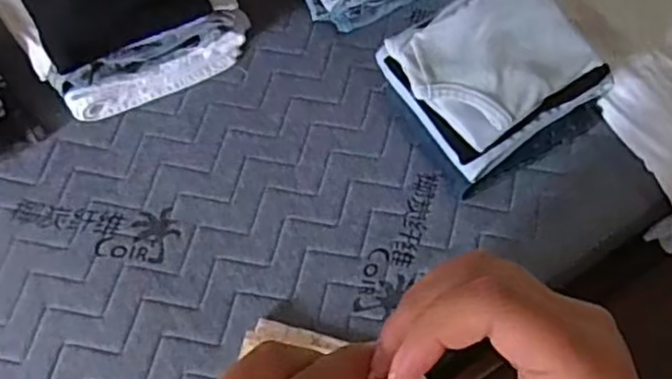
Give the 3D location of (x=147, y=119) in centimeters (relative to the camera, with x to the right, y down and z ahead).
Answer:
(-25.3, -9.4, 95.9)

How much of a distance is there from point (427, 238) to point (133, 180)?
387mm

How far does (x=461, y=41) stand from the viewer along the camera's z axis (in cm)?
81.1

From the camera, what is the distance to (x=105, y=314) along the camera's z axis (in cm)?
83.2

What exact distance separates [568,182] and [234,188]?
1.447 ft

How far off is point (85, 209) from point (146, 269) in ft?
0.391

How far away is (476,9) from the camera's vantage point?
0.819m

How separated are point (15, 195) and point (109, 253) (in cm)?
15.2

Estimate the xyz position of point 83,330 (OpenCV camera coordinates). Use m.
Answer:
(-0.292, 0.165, 0.826)

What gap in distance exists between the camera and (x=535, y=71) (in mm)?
818

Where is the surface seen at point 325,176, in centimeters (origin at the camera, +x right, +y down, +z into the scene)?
(-1.2, -1.6, 92.3)

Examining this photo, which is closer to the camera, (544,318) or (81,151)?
(544,318)

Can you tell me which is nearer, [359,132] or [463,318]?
[463,318]

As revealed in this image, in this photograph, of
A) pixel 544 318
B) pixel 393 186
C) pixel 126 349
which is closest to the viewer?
pixel 544 318

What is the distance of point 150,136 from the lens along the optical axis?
94.7cm

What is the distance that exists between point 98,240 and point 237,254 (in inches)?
6.80

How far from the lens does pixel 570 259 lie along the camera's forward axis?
0.896m

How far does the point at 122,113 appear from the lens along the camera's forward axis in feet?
3.161

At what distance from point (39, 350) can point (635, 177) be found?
0.781 meters

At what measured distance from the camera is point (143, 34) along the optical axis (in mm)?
846

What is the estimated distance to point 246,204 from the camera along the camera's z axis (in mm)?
903

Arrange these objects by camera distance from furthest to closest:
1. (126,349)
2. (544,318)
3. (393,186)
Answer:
(393,186)
(126,349)
(544,318)

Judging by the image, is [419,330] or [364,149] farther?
[364,149]
